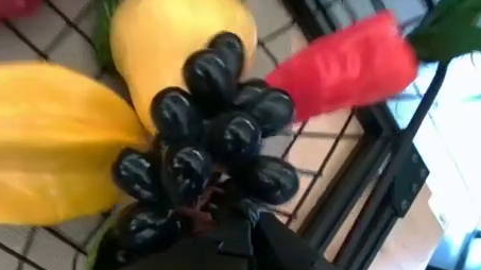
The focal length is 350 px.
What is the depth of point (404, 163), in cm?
32.1
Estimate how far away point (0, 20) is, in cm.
18.5
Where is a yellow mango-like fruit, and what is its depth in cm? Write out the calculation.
Location: (19, 129)
Edges: (24, 62), (24, 223)
Apparent span = 223 - 62 = 161 px
True span ≈ 6.9 cm
Distance from the camera = focal length · true span / apparent span = 350 · 6.9 / 161 = 15.0 cm
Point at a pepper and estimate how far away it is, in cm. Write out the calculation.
Location: (354, 67)
Edges: (327, 35), (357, 106)
Apparent span = √((357 - 327)² + (106 - 35)²) = 77 px
True span ≈ 3.7 cm
Distance from the camera = focal length · true span / apparent span = 350 · 3.7 / 77 = 16.8 cm
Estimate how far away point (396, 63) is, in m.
0.149
